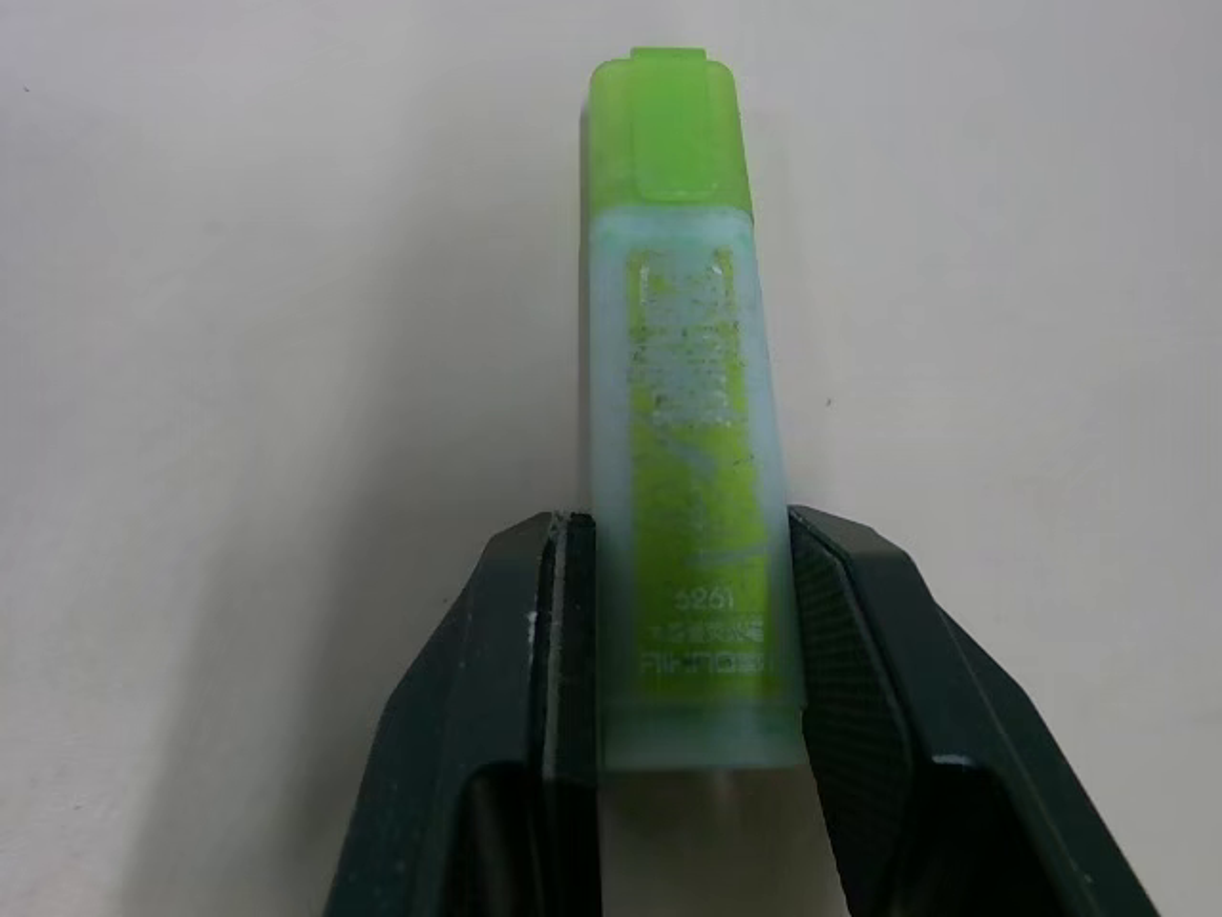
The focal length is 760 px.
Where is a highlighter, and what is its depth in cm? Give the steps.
Position in the image: (682, 411)
Endpoints: (588, 413), (771, 404)
Size in the image = sqrt((771 - 588)^2 + (413 - 404)^2) = 183 px
Actual size ≈ 2.2 cm
Distance from the camera = focal length * actual size / size in the image = 760 * 2.2 / 183 = 9.1 cm
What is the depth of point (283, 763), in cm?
9.1
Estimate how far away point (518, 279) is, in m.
0.122
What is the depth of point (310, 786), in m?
0.090
